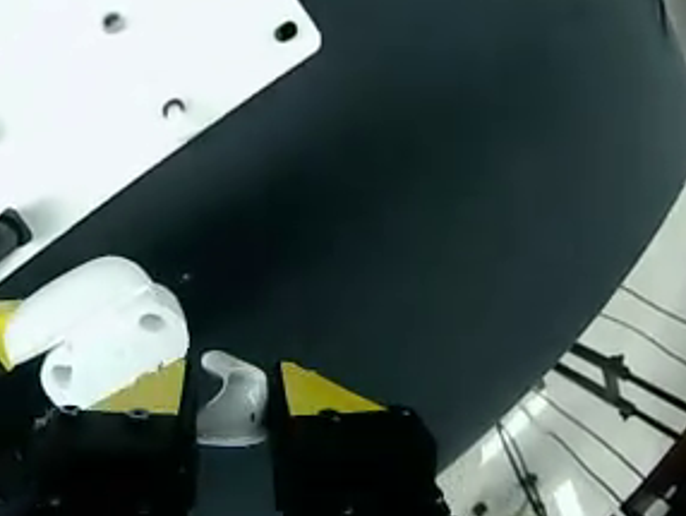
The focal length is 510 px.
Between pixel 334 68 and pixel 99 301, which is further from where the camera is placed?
pixel 334 68

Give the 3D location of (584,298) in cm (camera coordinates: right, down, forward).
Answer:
(23.3, 4.6, 44.9)

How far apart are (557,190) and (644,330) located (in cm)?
182.3

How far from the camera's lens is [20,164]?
23.5 centimetres

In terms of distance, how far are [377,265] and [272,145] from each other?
0.361ft

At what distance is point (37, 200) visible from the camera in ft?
0.80

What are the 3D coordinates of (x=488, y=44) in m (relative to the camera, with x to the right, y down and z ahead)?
(0.113, -0.151, 0.341)

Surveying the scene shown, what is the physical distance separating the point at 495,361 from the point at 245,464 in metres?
0.22

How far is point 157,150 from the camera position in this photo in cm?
26.4

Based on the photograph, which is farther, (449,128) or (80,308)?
(449,128)

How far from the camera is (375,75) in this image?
312 mm

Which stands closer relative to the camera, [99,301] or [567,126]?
[99,301]

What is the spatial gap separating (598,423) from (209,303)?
1.99m

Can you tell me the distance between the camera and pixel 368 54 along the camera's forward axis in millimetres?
306

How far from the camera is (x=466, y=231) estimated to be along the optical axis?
14.55 inches

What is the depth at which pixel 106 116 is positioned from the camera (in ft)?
0.81

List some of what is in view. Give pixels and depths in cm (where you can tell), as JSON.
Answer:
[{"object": "small white earbud", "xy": [226, 402]}, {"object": "open case", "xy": [94, 327], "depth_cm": 13.5}]

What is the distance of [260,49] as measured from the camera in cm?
27.2
